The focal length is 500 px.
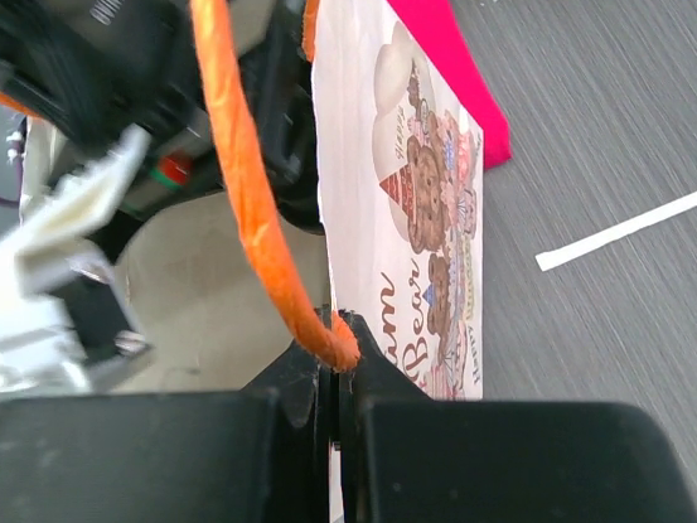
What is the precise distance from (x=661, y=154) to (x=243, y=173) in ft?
1.686

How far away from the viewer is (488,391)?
0.411m

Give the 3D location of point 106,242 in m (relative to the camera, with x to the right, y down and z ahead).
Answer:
(-0.095, -0.007, 0.193)

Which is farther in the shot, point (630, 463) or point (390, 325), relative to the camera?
point (390, 325)

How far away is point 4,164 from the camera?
0.499 m

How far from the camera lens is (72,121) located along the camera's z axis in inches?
5.66

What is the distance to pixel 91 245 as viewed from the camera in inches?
5.17

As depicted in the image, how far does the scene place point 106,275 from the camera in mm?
129

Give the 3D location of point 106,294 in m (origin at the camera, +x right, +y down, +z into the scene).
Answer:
(-0.063, 0.008, 0.127)

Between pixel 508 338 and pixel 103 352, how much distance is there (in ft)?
1.191

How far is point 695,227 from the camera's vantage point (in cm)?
44.1

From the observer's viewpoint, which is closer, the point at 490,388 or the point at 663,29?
the point at 490,388

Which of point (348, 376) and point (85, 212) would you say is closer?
point (348, 376)

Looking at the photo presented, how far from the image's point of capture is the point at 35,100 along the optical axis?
0.145m

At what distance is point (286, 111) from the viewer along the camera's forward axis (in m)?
0.160

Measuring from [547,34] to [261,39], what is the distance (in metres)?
0.446

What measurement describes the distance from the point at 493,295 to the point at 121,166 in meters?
0.355

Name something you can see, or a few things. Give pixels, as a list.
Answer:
- orange handle (240,151)
